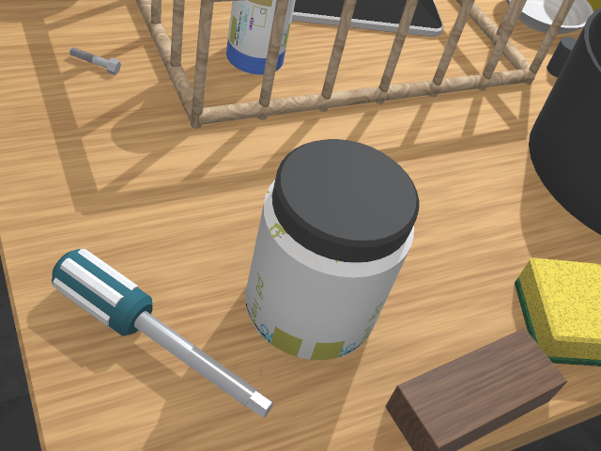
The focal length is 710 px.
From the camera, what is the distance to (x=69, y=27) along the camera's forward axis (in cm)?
52.7

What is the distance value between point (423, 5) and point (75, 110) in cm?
32.0

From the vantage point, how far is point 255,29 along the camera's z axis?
0.50 m

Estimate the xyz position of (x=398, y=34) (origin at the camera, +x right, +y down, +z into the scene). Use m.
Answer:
(0.068, -0.131, 0.489)

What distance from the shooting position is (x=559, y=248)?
1.535 ft

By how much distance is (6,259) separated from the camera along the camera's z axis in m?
0.39

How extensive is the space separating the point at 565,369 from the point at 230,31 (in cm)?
32.2

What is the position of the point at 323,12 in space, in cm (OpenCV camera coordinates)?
(1.9, -17.5, 58.7)

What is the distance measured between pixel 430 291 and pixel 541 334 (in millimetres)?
67

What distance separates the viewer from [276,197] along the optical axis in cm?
32.2

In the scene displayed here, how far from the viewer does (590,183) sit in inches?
18.47

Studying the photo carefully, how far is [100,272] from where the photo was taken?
14.27 inches

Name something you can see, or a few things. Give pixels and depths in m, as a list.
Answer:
- block [474,394]: 0.356 m
- screwdriver [135,316]: 0.355 m
- jar [329,247]: 0.310 m

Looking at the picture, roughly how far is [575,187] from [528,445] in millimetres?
812

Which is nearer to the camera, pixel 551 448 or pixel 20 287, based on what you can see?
pixel 20 287

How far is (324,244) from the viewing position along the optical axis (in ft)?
1.02
